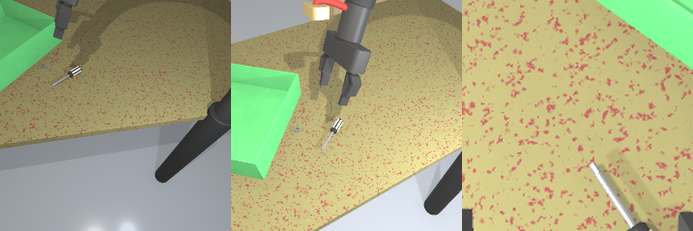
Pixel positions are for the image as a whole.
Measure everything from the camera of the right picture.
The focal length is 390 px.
| the surface at (686, 5) z distance from camera | 0.380 meters |
| range to the surface at (608, 8) | 0.397 meters |
| est. distance the surface at (667, 134) to the surface at (608, 8) | 0.138 meters |
| depth at the surface at (548, 86) | 0.394 meters |
| Distance (the surface at (548, 86), the surface at (686, 5)) | 0.150 meters |
| depth at the surface at (667, 134) | 0.358 meters |
